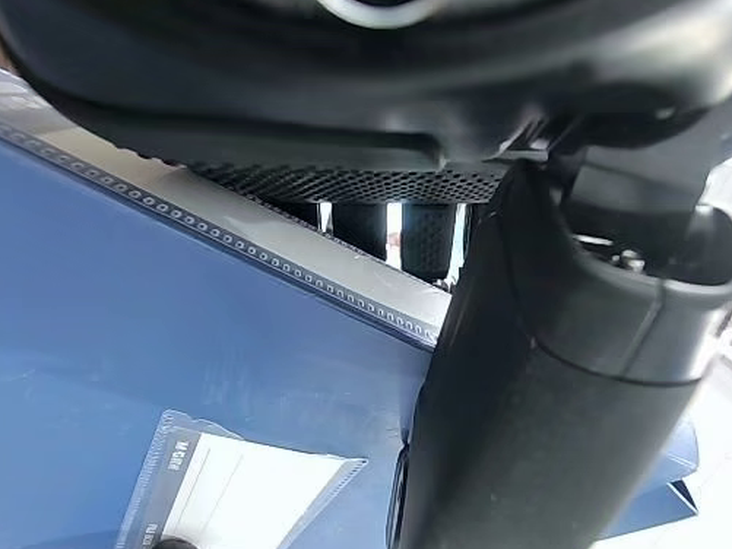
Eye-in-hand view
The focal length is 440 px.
Can you tell if the point at (314, 389) is closer to the camera than the point at (235, 491)?
Yes
Would the point at (618, 117) be farther from the viewpoint than the point at (462, 333)?
No
How far is the point at (684, 396) from where the picture was taken (meters)?
0.064
Camera-to-point at (615, 221) range (meters)?
0.058
What depth would a depth sensor at the camera report for the point at (719, 229) (meters)?
0.059
Estimate, in the real 3D scene, the distance from the point at (235, 491) to the point at (719, 229). Report lengths in meters.
0.140
